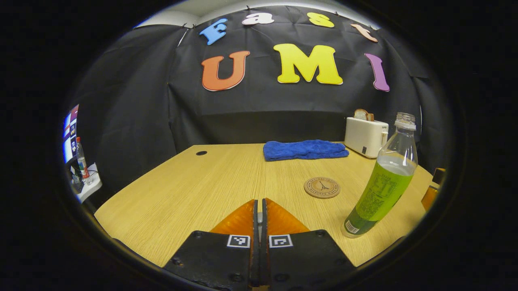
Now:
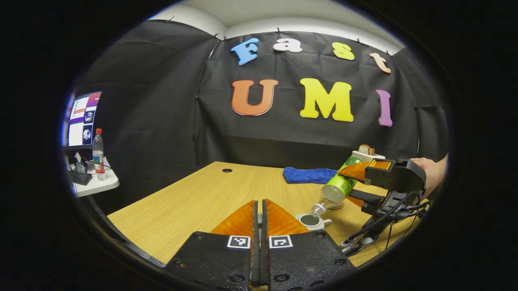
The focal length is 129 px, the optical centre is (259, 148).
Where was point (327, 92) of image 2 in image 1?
[307, 55]
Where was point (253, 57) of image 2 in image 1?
[222, 35]
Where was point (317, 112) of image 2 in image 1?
[297, 76]
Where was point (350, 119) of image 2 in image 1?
[339, 81]
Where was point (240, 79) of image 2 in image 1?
[210, 57]
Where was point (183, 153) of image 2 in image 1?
[162, 143]
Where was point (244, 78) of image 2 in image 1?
[213, 55]
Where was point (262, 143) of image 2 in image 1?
[238, 118]
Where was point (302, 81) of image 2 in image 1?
[275, 47]
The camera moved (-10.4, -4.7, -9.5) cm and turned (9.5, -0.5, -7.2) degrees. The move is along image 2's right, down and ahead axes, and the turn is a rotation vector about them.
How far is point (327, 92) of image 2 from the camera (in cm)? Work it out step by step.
Same point in image 1: (307, 55)
Lens distortion: too large to triangulate
Depth by eye ~ 67.1 cm
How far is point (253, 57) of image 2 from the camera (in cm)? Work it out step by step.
Same point in image 1: (222, 35)
Lens distortion: too large to triangulate
Depth by eye ~ 78.1 cm
